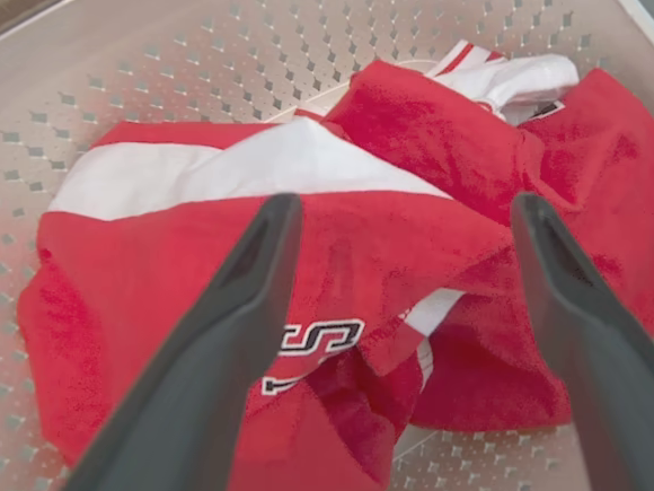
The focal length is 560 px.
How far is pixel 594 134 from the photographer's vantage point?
18.5cm

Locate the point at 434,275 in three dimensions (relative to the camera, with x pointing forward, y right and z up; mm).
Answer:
(166, 33, -9)

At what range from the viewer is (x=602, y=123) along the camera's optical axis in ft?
0.608

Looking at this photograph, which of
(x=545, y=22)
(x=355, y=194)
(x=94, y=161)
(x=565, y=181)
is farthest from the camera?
(x=94, y=161)

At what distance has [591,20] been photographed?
201 mm

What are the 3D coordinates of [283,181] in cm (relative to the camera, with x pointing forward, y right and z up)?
(17.5, -1.3, 2.0)

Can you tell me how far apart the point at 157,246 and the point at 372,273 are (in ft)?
0.250

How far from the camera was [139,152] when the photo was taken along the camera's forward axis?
0.243 meters

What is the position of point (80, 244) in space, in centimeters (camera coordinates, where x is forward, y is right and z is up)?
(22.3, -9.0, 0.1)

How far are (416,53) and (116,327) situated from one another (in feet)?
0.660

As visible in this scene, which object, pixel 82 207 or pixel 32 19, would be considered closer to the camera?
pixel 32 19

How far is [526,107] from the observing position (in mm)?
225

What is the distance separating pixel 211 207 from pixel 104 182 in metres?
0.074

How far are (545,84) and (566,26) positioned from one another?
27 millimetres

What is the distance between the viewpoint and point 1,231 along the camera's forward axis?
25.5 centimetres

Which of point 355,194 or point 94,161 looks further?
point 94,161

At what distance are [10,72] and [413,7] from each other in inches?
6.94

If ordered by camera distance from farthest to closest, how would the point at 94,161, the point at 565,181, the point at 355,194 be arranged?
the point at 94,161
the point at 565,181
the point at 355,194

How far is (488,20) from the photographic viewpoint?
0.250 metres

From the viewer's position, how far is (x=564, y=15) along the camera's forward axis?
8.31 inches

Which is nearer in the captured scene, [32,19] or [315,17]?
[32,19]

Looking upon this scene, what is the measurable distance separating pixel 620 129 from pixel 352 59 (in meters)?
0.158

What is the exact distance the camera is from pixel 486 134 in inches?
7.29
